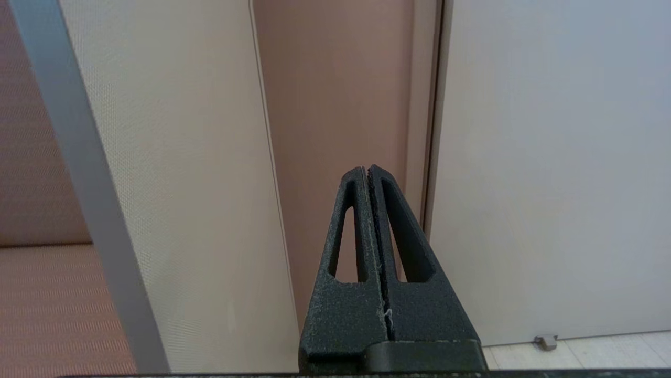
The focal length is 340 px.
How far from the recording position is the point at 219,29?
0.299m

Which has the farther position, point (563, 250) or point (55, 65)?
point (563, 250)

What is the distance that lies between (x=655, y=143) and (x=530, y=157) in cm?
21.5

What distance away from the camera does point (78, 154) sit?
14.9 cm

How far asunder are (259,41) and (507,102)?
404 millimetres

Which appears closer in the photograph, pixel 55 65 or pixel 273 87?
pixel 55 65

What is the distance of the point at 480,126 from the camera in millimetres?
566

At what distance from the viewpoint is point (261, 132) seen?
43.7cm

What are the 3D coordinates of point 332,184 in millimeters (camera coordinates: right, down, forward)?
(-5, -17, 648)

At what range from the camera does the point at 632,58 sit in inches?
20.36

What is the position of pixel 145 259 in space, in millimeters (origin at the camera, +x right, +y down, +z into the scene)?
(-97, 34, 173)

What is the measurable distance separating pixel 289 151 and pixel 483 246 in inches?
16.96

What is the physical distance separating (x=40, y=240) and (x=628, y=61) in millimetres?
1081

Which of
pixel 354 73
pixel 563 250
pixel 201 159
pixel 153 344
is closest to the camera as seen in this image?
pixel 153 344

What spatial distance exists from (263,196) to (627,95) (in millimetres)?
598

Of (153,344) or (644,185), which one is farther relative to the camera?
(644,185)

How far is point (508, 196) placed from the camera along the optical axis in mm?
631

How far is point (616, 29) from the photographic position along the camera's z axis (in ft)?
1.631

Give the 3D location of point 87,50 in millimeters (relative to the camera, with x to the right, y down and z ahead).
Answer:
(-105, -60, 143)

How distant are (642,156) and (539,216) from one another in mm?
195

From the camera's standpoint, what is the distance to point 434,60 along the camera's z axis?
538 mm

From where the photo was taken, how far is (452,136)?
573 millimetres

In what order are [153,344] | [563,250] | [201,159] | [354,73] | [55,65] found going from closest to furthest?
[55,65], [153,344], [201,159], [354,73], [563,250]
